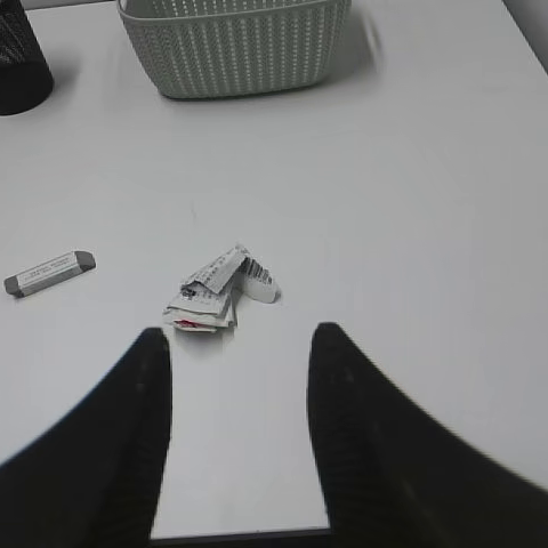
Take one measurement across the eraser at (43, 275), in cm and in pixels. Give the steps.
Real span ≈ 6.2 cm
Edge pixels: (6, 291), (92, 256)
Span in the image = sqrt((92 - 6)^2 + (291 - 256)^2) = 93 px
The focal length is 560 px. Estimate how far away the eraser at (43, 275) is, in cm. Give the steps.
Distance = focal length * real span / span in the image = 560 * 6.2 / 93 = 37.3 cm
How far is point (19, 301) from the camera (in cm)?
39.1
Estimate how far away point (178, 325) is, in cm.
35.3
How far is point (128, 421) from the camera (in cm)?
8.2
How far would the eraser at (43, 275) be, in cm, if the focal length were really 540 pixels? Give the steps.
Distance = focal length * real span / span in the image = 540 * 6.2 / 93 = 36.0 cm
